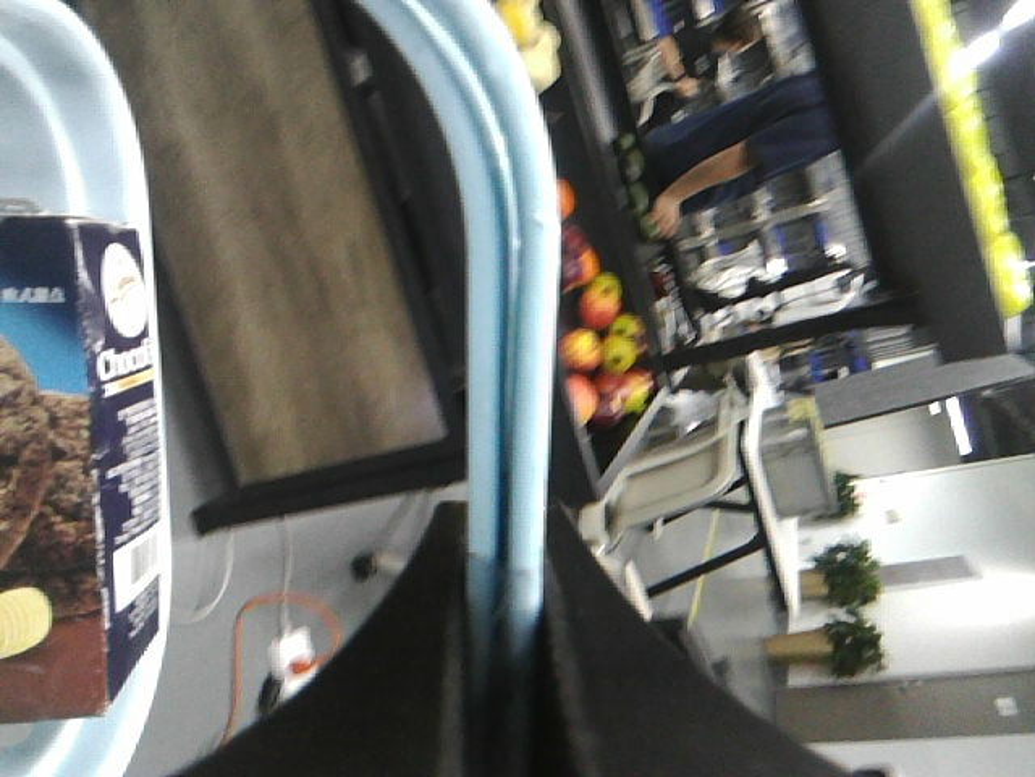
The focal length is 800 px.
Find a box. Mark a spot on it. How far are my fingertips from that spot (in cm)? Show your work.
Where the fingertips would meet: at (499, 553), depth ≈ 12.0 cm
Box: at (81, 476), depth ≈ 18.8 cm
Ahead = object depth - fingertip depth = 18.8 - 12.0 = 6.8 cm
Right of the fingertips ≈ -9.7 cm
Down from the fingertips ≈ -0.1 cm
Distance = √(ahead² + right² + down²) = √(6.8² + (-9.7)² + (-0.1)²) = 11.8 cm
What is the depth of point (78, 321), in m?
0.18
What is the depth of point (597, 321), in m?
1.47
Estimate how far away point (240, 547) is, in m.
1.54
